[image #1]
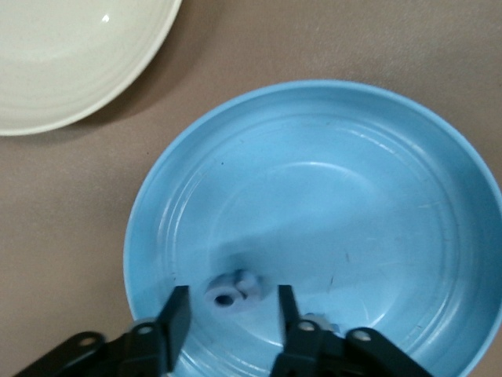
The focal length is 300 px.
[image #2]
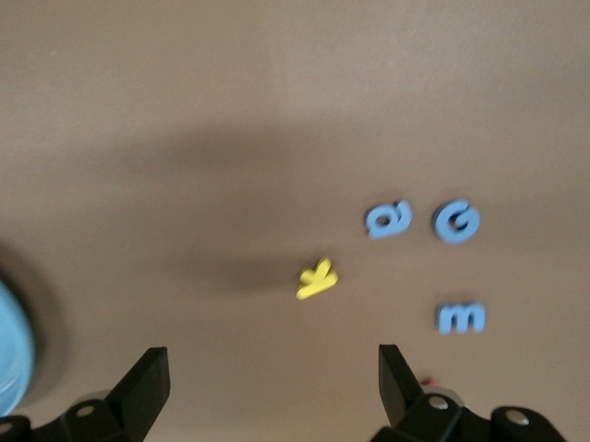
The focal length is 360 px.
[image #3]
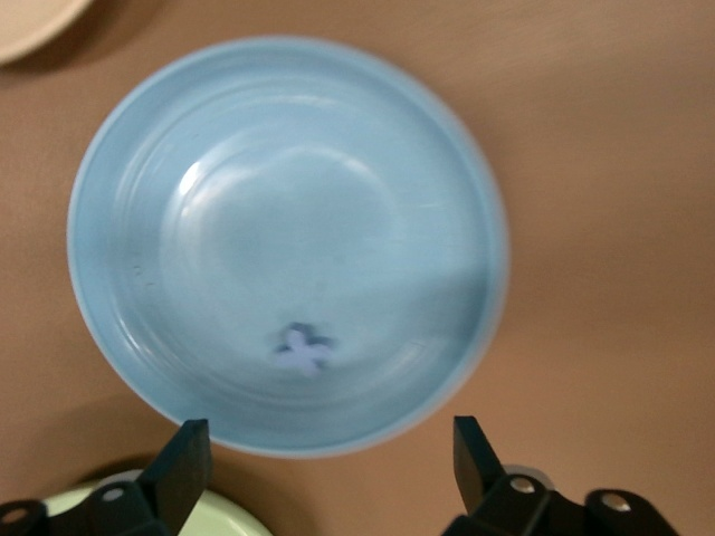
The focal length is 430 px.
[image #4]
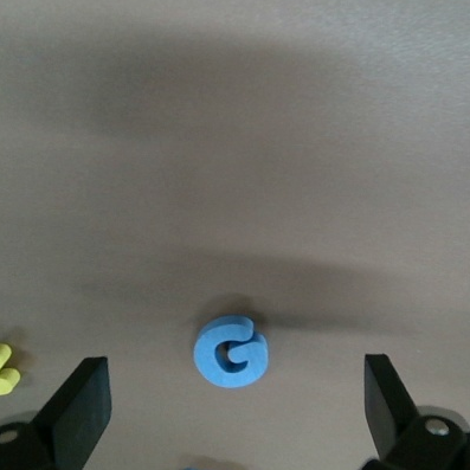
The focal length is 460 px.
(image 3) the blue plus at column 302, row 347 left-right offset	left by 1.9cm
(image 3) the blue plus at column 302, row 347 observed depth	23.0cm
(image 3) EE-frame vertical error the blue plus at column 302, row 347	up by 1.1cm
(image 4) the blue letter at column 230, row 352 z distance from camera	19.6cm
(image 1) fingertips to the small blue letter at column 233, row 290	0.5cm
